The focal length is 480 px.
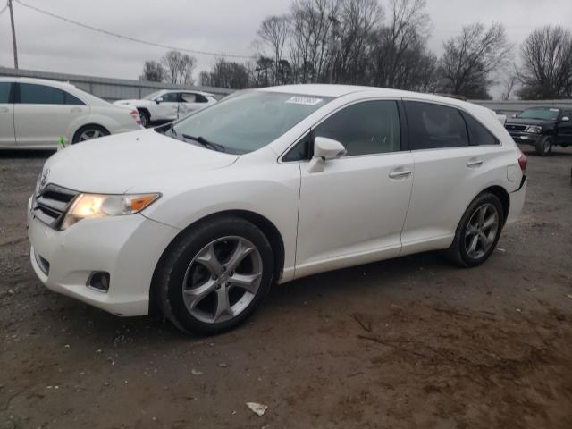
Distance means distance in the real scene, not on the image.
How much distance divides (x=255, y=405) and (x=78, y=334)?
4.17 ft

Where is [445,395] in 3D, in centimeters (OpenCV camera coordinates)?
(88, 100, 267)

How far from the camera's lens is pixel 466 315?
370 centimetres

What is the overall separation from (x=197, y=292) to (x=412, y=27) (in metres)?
52.5

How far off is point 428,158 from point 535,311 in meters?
1.50

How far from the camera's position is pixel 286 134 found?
3.30m

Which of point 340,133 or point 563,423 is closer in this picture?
point 563,423

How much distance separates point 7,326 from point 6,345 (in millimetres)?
230

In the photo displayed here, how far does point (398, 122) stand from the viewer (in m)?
3.92

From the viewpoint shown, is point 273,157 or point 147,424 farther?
point 273,157

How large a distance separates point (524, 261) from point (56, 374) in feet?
14.7

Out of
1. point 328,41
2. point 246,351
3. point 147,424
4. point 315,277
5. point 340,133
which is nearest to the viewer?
point 147,424

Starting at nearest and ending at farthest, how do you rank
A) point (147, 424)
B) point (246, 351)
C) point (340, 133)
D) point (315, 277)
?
point (147, 424) < point (246, 351) < point (340, 133) < point (315, 277)

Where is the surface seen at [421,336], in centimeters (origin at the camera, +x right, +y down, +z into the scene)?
(93, 83, 331)

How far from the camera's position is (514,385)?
9.25ft

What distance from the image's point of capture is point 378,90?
3.97 metres

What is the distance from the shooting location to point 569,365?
3.11 metres

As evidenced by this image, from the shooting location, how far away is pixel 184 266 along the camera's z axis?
9.19 feet

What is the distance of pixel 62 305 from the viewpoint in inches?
131

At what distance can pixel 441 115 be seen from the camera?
168 inches

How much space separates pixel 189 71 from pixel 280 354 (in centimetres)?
5558

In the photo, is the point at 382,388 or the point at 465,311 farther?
the point at 465,311

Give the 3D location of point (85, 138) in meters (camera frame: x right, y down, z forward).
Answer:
(-3.78, -1.44, 9.12)
